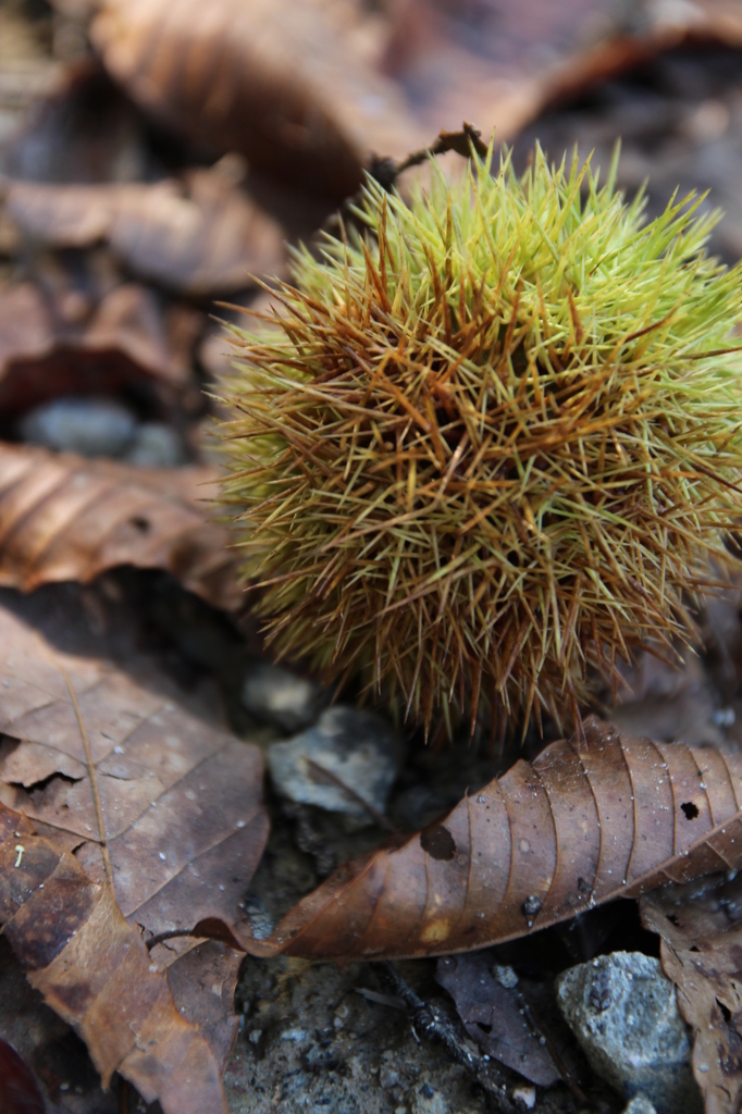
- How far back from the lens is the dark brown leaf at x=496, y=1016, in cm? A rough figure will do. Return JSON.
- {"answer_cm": 13}
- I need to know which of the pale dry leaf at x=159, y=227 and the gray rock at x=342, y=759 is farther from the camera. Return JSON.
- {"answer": "pale dry leaf"}
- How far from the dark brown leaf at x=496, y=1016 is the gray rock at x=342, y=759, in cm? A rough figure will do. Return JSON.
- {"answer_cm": 4}
